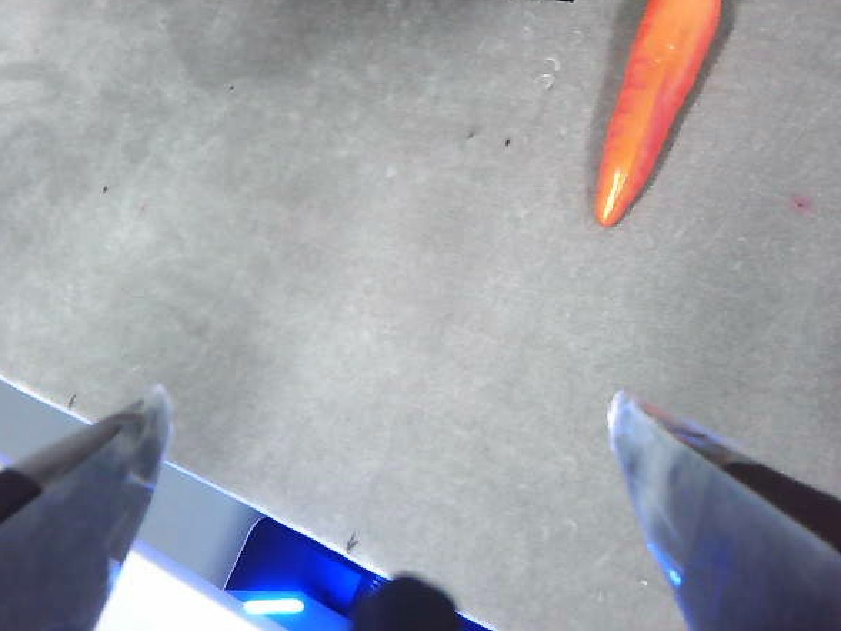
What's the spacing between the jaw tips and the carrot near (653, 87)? around 28.1 centimeters
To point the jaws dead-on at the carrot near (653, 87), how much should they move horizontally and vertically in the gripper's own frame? right by 13.7 centimeters; up by 4.7 centimeters
